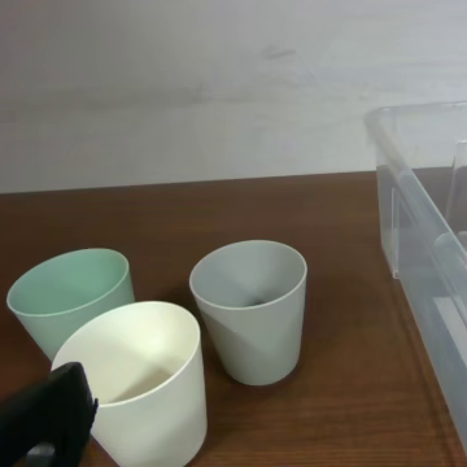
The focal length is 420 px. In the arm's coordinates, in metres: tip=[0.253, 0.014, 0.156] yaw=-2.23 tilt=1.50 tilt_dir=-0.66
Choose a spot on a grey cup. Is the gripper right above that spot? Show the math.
Grey cup: pixel (248, 279)
Spot straight below the gripper: below the picture
Offset right in the picture ≈ -0.044 m
Offset up in the picture ≈ 0.196 m
Picture right, in the arm's axes = (cos(yaw), sin(yaw)) = (cos(-2.23), sin(-2.23)) = (-0.612, -0.790)
Picture up, in the arm's axes = (-sin(yaw), cos(yaw)) = (0.790, -0.612)
Move = offset right × picture right + offset up × picture up = -0.044 × (-0.612, -0.790) + 0.196 × (0.790, -0.612) = (0.182, -0.085) m
New position = tip + move = (0.253, 0.014) + (0.182, -0.085) = (0.435, -0.071) m
Length of the move = √(0.182² + (-0.085)²) = 0.201 m
Lined up (within 0.02 m)? 0.201 ≥ 0.02, so no
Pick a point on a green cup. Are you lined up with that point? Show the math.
Green cup: pixel (78, 286)
Spot straight below the gripper: below the picture
Offset right in the picture ≈ -0.176 m
Offset up in the picture ≈ 0.195 m
Picture right, in the arm's axes = (cos(yaw), sin(yaw)) = (cos(-2.23), sin(-2.23)) = (-0.612, -0.790)
Picture up, in the arm's axes = (-sin(yaw), cos(yaw)) = (0.790, -0.612)
Move = offset right × picture right + offset up × picture up = -0.176 × (-0.612, -0.790) + 0.195 × (0.790, -0.612) = (0.262, 0.020) m
New position = tip + move = (0.253, 0.014) + (0.262, 0.020) = (0.515, 0.034) m
Length of the move = √(0.262² + 0.020²) = 0.263 m
Lined up (within 0.02 m)? 0.263 ≥ 0.02, so no
